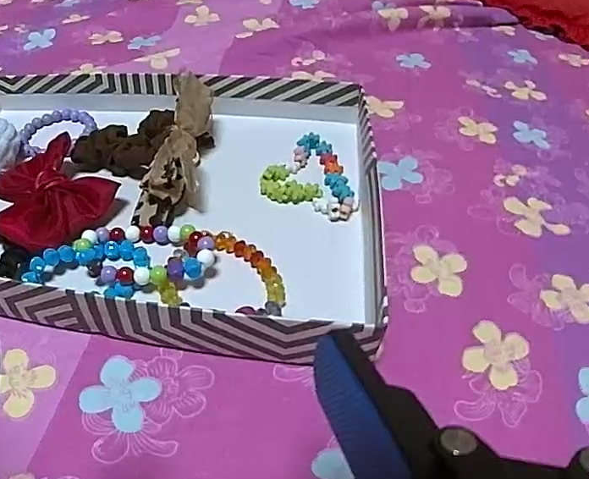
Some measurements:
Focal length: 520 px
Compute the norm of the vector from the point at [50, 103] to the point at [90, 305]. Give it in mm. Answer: They're about 258 mm apart.
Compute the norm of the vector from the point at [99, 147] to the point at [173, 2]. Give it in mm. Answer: They're about 396 mm apart.
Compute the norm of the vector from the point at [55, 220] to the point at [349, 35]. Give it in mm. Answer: They're about 372 mm apart.
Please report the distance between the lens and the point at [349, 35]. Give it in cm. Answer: 52.0 cm from the camera.
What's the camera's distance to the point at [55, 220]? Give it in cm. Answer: It's roughly 28.6 cm from the lens.
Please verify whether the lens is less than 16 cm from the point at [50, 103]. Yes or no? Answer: no
